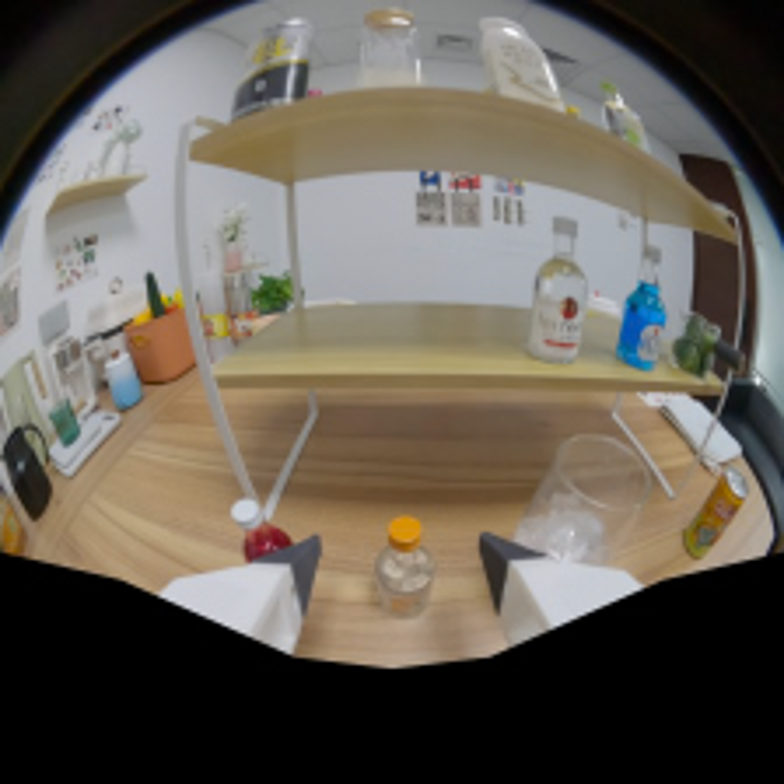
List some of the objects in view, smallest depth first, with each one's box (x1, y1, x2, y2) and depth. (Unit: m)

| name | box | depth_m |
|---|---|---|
| clear bottle with orange cap | [374, 514, 434, 616] | 0.154 |
| clear glass liquor bottle | [528, 217, 588, 364] | 0.163 |
| clear plastic cup | [514, 434, 651, 564] | 0.164 |
| red bottle with white cap | [231, 500, 294, 564] | 0.169 |
| orange storage bin | [122, 308, 196, 382] | 0.513 |

